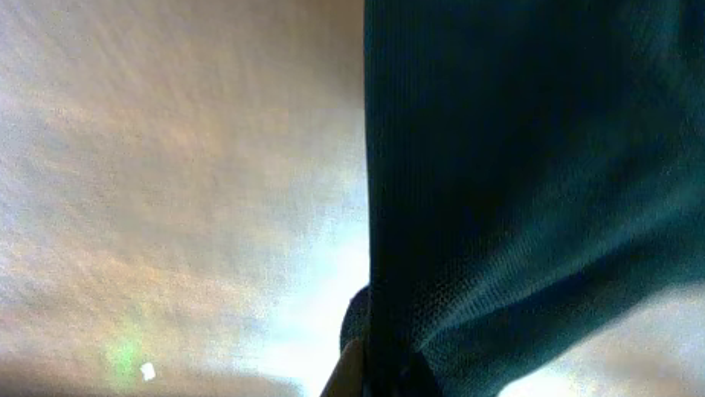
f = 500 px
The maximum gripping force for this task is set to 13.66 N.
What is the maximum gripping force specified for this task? 13.66 N
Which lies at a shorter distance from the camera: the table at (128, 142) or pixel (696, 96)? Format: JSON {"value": "table at (128, 142)"}
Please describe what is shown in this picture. The picture shows a close view of a dark teal piece of fabric over a light brown, glossy surface with bright reflections, with dark gripper tips at the bottom edge.
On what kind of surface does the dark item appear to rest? A pale brown, shiny surface
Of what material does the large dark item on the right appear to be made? It appears to be made of a ribbed or knitted fabric.
